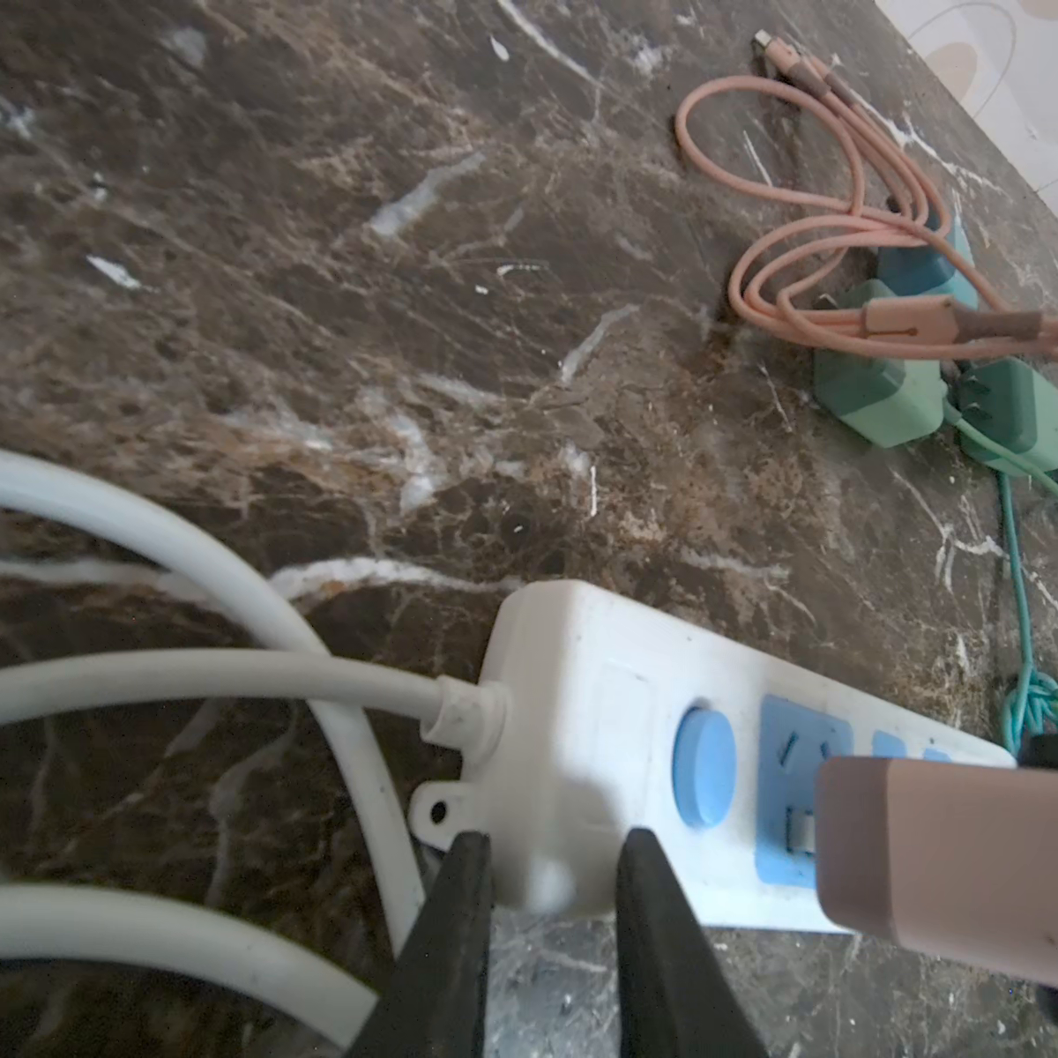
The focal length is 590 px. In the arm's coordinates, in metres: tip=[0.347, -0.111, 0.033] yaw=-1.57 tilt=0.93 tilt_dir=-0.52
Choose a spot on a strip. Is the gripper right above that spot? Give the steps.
Strip: pixel (628, 733)
Going straight down, the gripper lands at: (545, 871)
Gap right in the image ≈ 0.014 m
Gap up in the image ≈ 0.019 m
Image right, in the arm's axes = (cos(yaw), sin(yaw)) = (cos(-1.57), sin(-1.57)) = (0.001, -1.000)
Image up, in the arm's axes = (-sin(yaw), cos(yaw)) = (1.000, 0.001)
Move = gap right × image right + gap up × image up = 0.014 × (0.001, -1.000) + 0.019 × (1.000, 0.001) = (0.019, -0.014) m
Target = tip + move = (0.347, -0.111) + (0.019, -0.014) = (0.366, -0.125) m
Length of the move = √(0.019² + (-0.014)²) = 0.024 m
Lined up (within 0.02 m)? 0.024 ≥ 0.02, so no
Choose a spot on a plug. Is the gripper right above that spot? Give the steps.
Plug: pixel (996, 880)
Going straight down, the gripper lands at: (545, 871)
Gap right in the image ≈ 0.047 m
Gap up in the image ≈ 0.000 m
Image right, in the arm's axes = (cos(yaw), sin(yaw)) = (cos(-1.57), sin(-1.57)) = (0.001, -1.000)
Image up, in the arm's axes = (-sin(yaw), cos(yaw)) = (1.000, 0.001)
Move = gap right × image right + gap up × image up = 0.047 × (0.001, -1.000) + 0.000 × (1.000, 0.001) = (0.000, -0.047) m
Target = tip + move = (0.347, -0.111) + (0.000, -0.047) = (0.347, -0.158) m
Length of the move = √(0.000² + (-0.047)²) = 0.047 m
Lined up (within 0.02 m)? 0.047 ≥ 0.02, so no
